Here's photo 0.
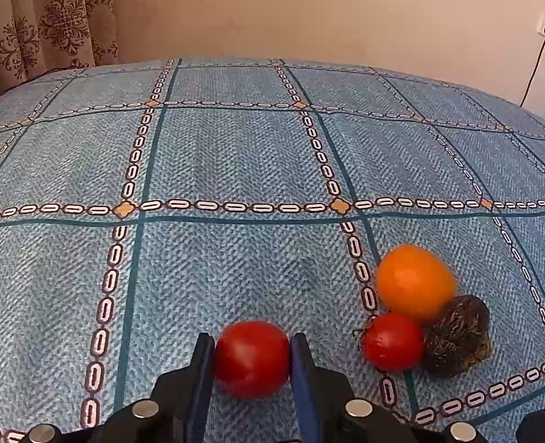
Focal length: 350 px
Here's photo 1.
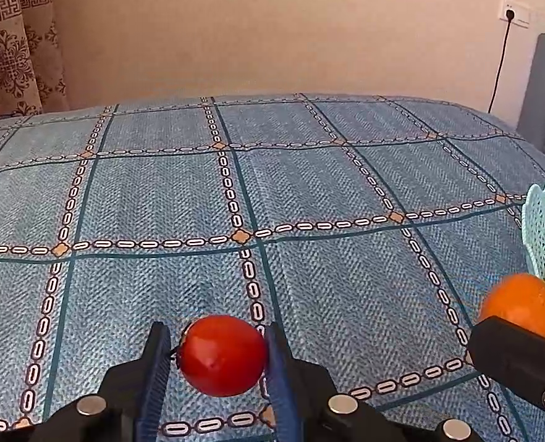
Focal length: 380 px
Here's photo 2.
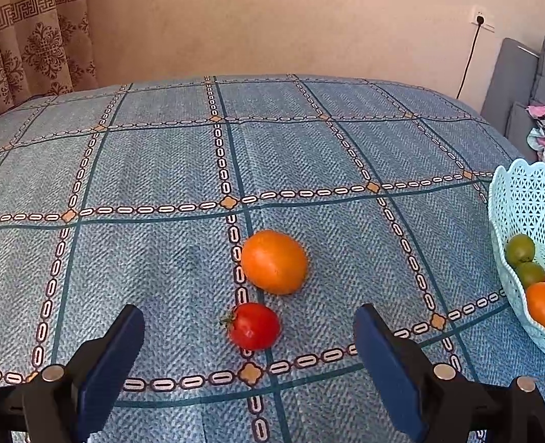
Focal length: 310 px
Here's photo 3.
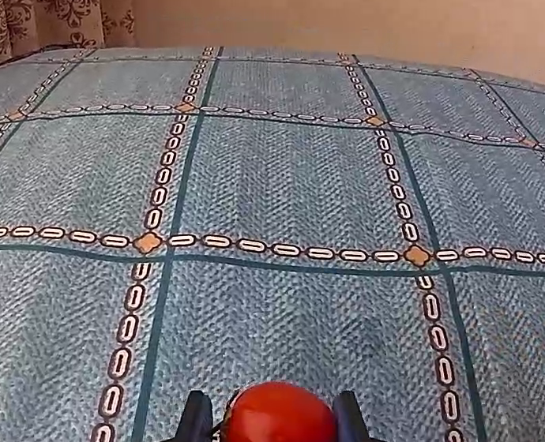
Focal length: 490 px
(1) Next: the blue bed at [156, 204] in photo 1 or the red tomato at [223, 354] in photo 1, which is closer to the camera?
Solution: The red tomato
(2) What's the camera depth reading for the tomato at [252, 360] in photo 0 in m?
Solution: 0.11 metres
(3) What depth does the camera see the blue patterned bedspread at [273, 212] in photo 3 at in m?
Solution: 0.24 metres
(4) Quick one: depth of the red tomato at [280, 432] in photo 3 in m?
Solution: 0.10 metres
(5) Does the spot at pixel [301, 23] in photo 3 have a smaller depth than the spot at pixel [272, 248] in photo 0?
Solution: No
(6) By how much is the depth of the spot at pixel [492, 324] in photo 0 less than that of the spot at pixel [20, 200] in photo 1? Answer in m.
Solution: 0.11 metres
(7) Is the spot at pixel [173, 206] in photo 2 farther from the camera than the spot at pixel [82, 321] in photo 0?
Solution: Yes
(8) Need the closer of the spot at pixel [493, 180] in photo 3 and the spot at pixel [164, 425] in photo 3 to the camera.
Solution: The spot at pixel [164, 425] in photo 3
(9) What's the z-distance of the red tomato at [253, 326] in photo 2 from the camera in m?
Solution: 0.15 metres
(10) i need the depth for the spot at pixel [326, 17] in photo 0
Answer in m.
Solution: 0.91 metres
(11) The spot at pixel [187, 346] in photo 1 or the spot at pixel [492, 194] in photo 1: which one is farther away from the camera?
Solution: The spot at pixel [492, 194] in photo 1
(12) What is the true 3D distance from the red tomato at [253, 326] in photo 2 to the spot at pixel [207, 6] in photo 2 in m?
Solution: 1.03 metres
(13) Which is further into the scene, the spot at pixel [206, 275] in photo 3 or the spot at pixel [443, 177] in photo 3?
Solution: The spot at pixel [443, 177] in photo 3
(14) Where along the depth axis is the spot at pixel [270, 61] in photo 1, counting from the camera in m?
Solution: 1.08 metres
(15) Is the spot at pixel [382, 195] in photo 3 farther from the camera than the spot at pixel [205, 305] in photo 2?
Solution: Yes
